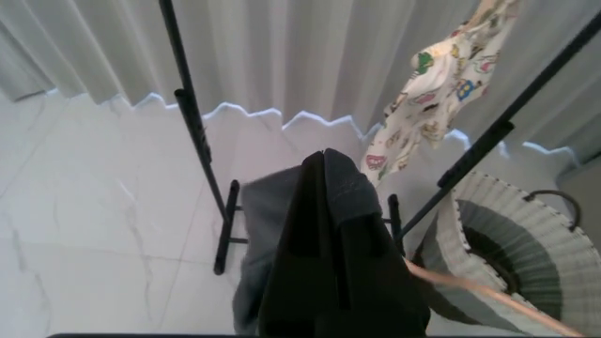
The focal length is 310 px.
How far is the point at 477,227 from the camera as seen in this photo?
3.643 feet

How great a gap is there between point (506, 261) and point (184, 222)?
123.5 cm

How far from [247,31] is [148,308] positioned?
3.596ft

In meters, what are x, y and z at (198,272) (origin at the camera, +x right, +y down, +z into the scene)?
(-0.382, 0.384, 1.152)

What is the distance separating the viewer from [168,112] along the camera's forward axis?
1.530m

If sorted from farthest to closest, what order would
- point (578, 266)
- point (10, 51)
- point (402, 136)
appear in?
point (10, 51)
point (578, 266)
point (402, 136)

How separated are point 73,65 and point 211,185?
0.971 meters

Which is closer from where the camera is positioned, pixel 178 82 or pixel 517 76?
pixel 517 76

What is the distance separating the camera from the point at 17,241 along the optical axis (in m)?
1.153

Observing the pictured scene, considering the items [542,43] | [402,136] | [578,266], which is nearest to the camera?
[402,136]

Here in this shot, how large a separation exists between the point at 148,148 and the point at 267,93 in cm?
61.4

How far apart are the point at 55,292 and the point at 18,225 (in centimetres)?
34.4

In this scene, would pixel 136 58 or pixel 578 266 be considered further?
pixel 136 58

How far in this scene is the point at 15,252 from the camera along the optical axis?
1.132 meters

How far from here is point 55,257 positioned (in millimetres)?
1135

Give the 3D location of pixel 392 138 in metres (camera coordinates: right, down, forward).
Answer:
(0.177, -0.063, 0.581)

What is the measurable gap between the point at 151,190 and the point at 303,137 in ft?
2.422

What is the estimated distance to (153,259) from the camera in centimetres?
116.4

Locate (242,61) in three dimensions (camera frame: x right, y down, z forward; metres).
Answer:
(-0.245, -0.479, 1.318)

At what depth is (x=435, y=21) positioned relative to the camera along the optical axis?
1.074 m

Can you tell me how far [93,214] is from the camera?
4.049 ft

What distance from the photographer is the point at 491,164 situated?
1.523 metres

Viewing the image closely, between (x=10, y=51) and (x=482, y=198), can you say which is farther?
(x=10, y=51)
